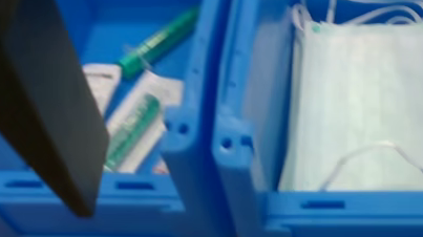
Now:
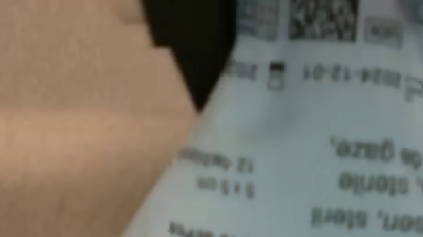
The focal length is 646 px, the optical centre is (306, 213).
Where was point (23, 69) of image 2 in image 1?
out of view
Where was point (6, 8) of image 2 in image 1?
out of view
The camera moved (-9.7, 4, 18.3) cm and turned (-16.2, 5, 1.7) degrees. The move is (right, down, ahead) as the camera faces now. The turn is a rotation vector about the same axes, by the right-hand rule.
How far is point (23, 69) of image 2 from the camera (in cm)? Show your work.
In image 1: out of view, so can't triangulate
Depth by eye ≈ 14.0 cm
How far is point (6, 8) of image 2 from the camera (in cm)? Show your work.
In image 1: out of view, so can't triangulate
Depth by eye ≈ 14.8 cm
